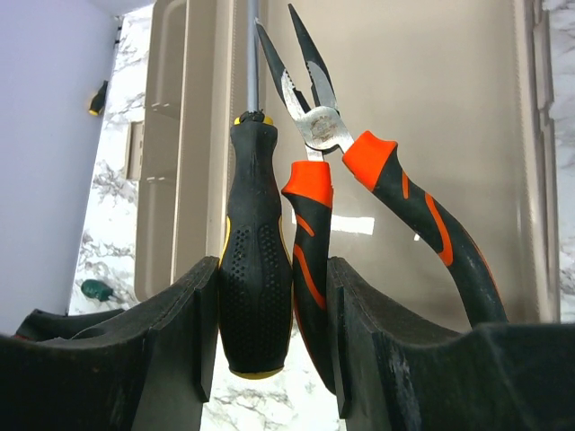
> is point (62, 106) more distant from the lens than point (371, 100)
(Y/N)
Y
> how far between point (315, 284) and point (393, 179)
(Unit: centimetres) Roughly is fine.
5 centimetres
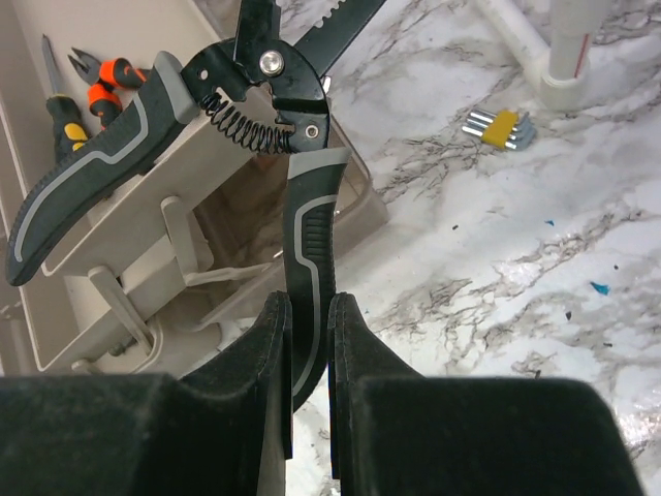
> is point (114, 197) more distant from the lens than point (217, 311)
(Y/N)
N
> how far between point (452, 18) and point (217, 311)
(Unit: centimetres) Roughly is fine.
37 centimetres
